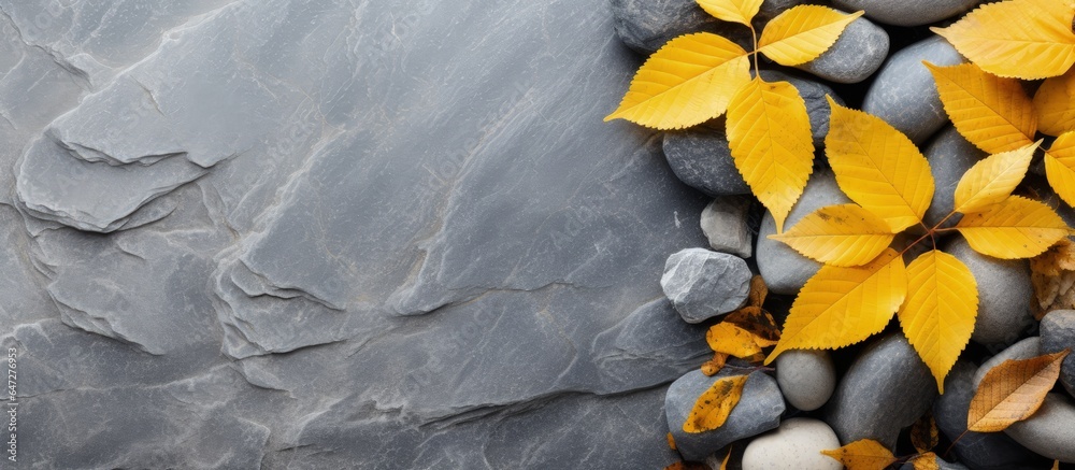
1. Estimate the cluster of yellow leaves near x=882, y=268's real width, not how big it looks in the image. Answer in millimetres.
Best guess: 153 mm.
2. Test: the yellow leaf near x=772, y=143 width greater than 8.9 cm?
No.
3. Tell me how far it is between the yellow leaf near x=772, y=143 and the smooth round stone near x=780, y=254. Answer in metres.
Approximately 0.054 m.
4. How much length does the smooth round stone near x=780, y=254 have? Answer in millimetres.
Probably 61 mm.
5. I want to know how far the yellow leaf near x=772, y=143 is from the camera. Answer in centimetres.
Roughly 57.5 cm.
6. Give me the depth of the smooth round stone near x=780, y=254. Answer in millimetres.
Around 593 mm.
